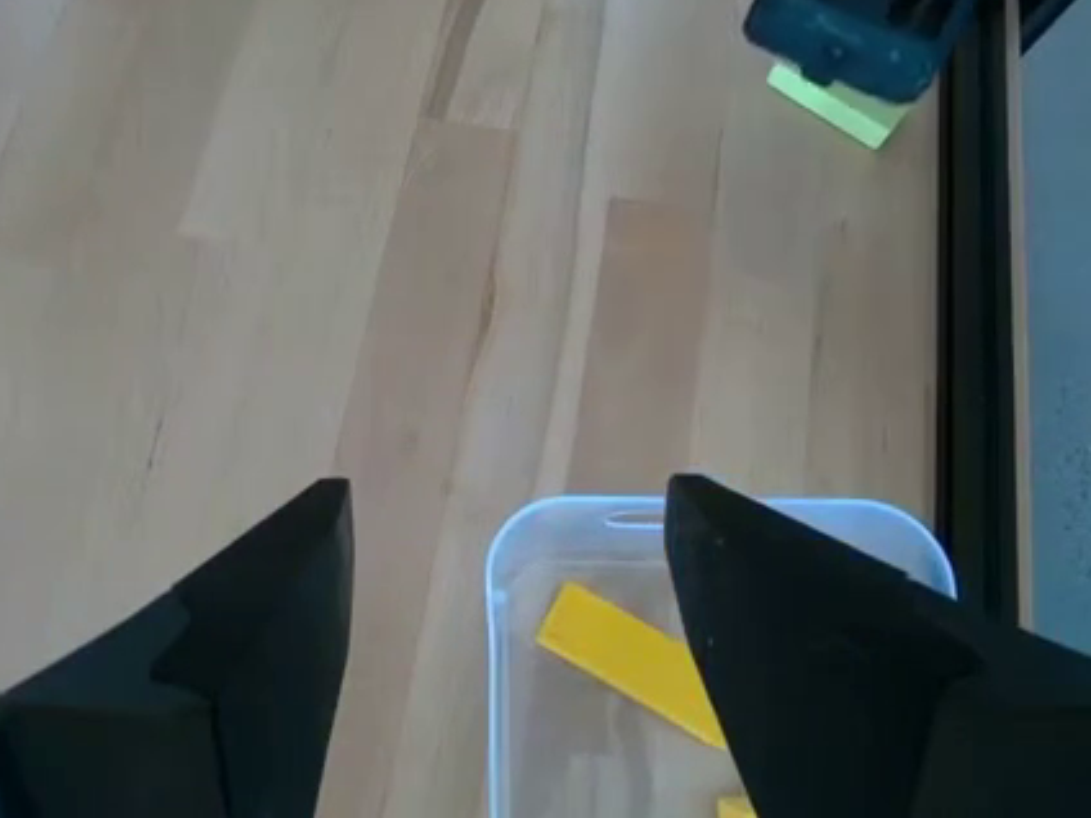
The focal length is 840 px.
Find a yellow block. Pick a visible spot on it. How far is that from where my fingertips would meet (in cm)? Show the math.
Where the fingertips would meet: pixel (514, 529), depth ≈ 10.9 cm
Yellow block: pixel (595, 634), depth ≈ 30.7 cm
Ahead = object depth - fingertip depth = 30.7 - 10.9 = 19.8 cm
Right of the fingertips ≈ 4.9 cm
Down from the fingertips ≈ 7.2 cm
Distance = √(ahead² + right² + down²) = √(19.8² + 4.9² + 7.2²) = 21.6 cm
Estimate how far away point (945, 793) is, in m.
0.058
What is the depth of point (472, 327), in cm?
35.9
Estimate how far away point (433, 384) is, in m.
0.351
